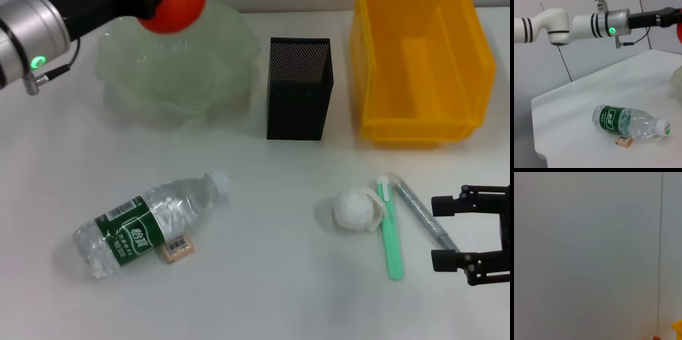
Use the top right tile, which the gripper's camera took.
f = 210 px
Looking through the camera, the bottle located at <629, 121> is about 442 millimetres away.
The distance from the camera to the surface at <528, 113> comes out to 920 millimetres.
Relative to the camera, the surface at <636, 51> sits at a depth of 1003 millimetres.
The surface at <603, 126> appears at a camera distance of 486 millimetres.
The scene depth at the surface at <580, 42> is 906 millimetres.
Weighing the surface at <661, 152> against the surface at <614, 58> for camera distance, the nearer is the surface at <661, 152>.
